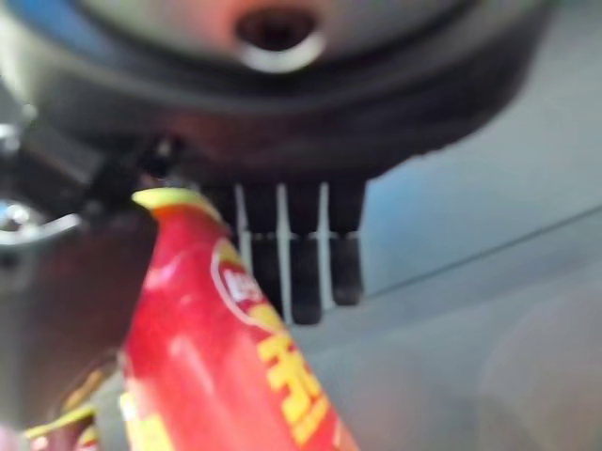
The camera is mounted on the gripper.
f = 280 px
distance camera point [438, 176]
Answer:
11.7 in or so.
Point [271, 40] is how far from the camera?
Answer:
1.7 in.
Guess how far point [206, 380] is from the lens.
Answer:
About 2.7 in.
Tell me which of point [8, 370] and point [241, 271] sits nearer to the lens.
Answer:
It looks like point [8, 370] is nearer.
